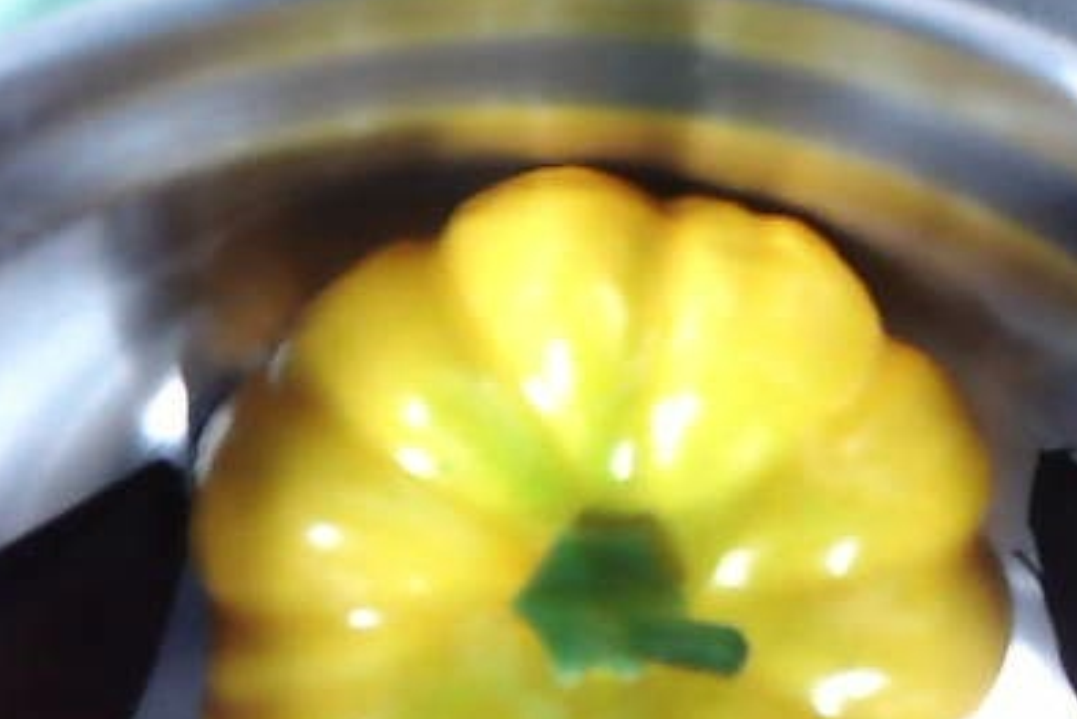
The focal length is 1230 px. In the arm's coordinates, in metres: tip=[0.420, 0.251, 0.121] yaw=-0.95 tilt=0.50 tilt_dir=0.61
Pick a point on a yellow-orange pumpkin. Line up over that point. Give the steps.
Yellow-orange pumpkin: pixel (600, 509)
Where the gripper would land: (616, 499)
Offset right in the picture ≈ -0.002 m
Offset up in the picture ≈ 0.002 m
Picture right, in the arm's axes = (cos(yaw), sin(yaw)) = (cos(-0.95), sin(-0.95)) = (0.582, -0.813)
Picture up, in the arm's axes = (-sin(yaw), cos(yaw)) = (0.813, 0.582)
Move = offset right × picture right + offset up × picture up = -0.002 × (0.582, -0.813) + 0.002 × (0.813, 0.582) = (0.000, 0.003) m
Goal = tip + move = (0.420, 0.251) + (0.000, 0.003) = (0.420, 0.254) m
Distance to move = √(0.000² + 0.003²) = 0.003 m
Lined up before the move (within 0.02 m)? 0.003 < 0.02, so yes
